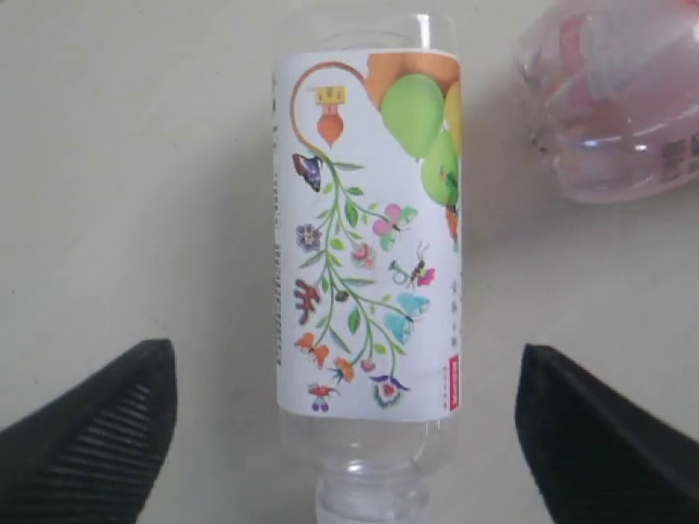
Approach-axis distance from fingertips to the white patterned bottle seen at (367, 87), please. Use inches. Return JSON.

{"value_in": 2.4}

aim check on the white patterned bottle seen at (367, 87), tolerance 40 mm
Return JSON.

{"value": false}

